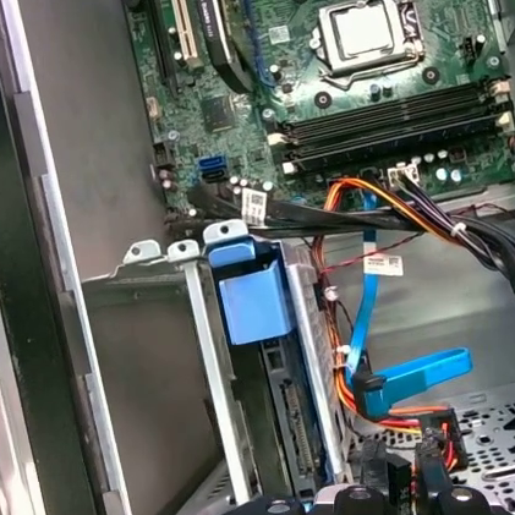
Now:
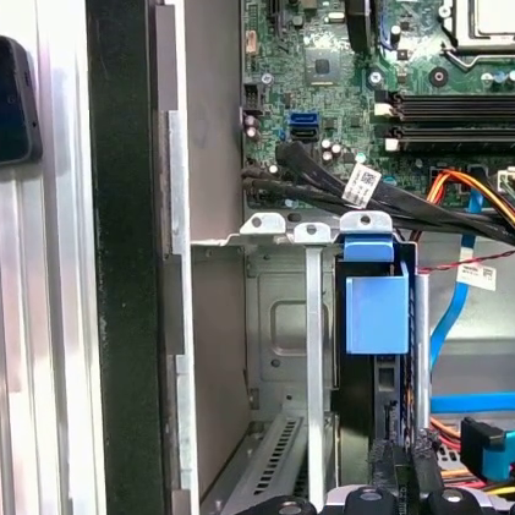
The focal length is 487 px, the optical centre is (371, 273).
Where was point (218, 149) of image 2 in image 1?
[131, 204]
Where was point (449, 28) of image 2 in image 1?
[322, 56]
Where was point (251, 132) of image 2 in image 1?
[167, 184]
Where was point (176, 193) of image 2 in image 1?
[60, 240]
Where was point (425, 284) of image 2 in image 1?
[294, 273]
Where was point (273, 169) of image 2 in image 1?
[192, 212]
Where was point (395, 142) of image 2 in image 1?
[291, 164]
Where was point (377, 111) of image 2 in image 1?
[271, 142]
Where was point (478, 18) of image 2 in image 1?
[345, 42]
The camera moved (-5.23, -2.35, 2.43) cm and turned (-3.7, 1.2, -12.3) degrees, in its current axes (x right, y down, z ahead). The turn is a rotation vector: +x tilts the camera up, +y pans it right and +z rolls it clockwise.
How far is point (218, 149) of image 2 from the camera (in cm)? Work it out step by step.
Match in image 1: (131, 204)
Lens distortion: small
Without the rotation = (131, 204) rotated by (3.7, -1.2, 12.3) degrees = (139, 119)
Parallax in x = 139 - 218 = -79 px
Pixels from centre = 139 - 371 = -232 px
Depth = (focal length · move right - pixels from centre · move ahead) / parallax = (487 · (-5.23) - (-232) · 2.43) / (-79) = (-2547.01 - (-563.76)) / (-79) = -1983.25 / (-79) = 25.1 cm
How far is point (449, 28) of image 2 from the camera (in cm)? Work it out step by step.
Match in image 1: (322, 56)
Lens distortion: small
Without the rotation = (322, 56) rotated by (3.7, -1.2, 12.3) degrees = (362, 10)
Parallax in x = 362 - 449 = -87 px
Pixels from centre = 362 - 371 = -9 px
Depth = (focal length · move right - pixels from centre · move ahead) / parallax = (487 · (-5.23) - (-9) · 2.43) / (-87) = (-2547.01 - (-21.87)) / (-87) = -2525.14 / (-87) = 29.0 cm
